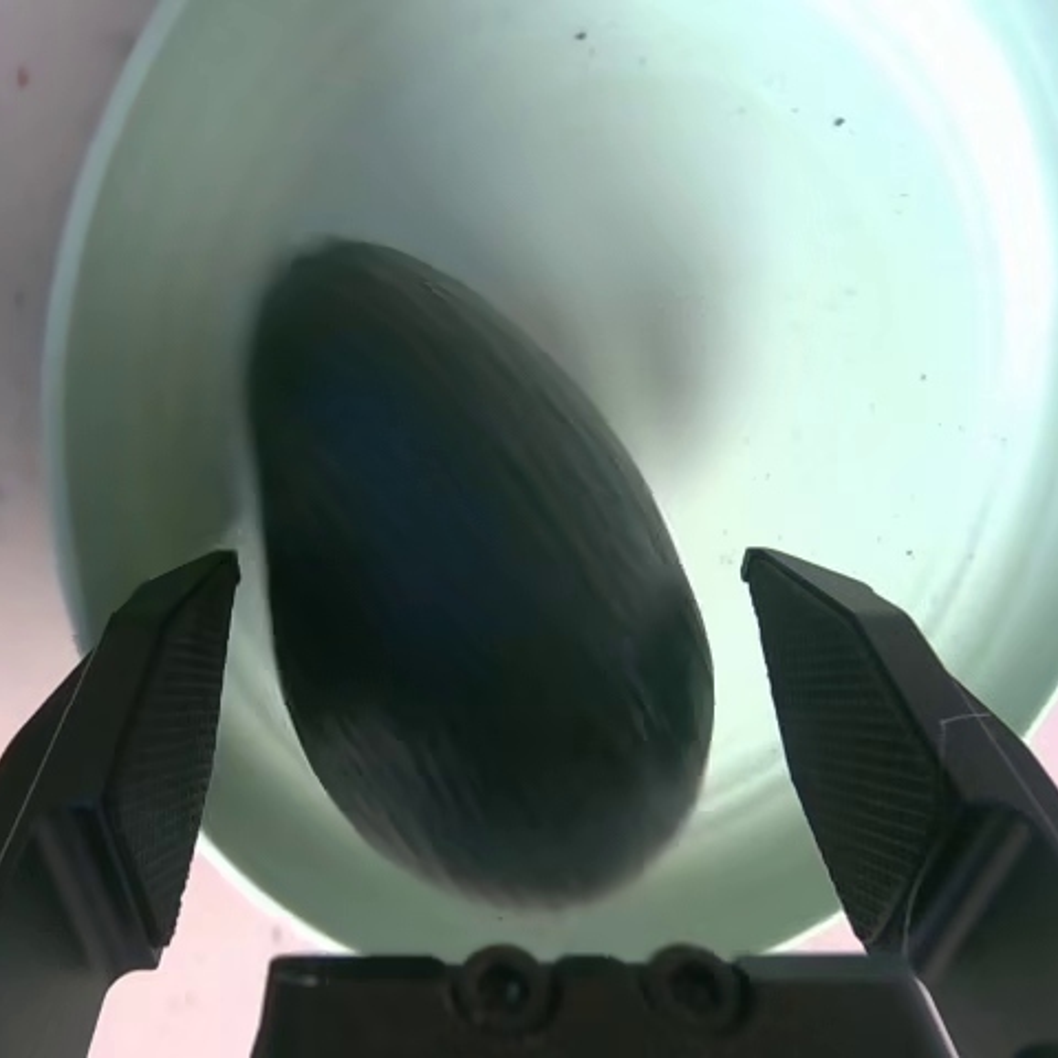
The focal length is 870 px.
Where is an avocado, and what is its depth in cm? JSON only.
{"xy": [479, 638], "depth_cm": 9.1}
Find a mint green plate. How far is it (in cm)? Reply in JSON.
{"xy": [962, 265], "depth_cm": 14.6}
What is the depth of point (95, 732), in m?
0.083
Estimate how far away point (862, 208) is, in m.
0.139
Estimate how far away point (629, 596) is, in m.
0.094
